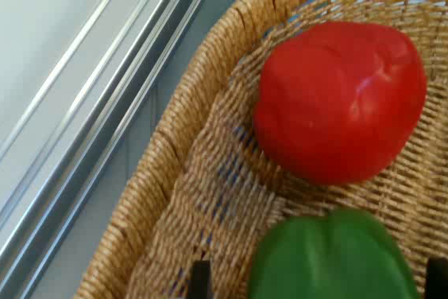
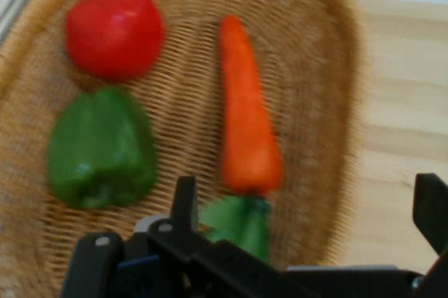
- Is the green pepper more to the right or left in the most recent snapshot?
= left
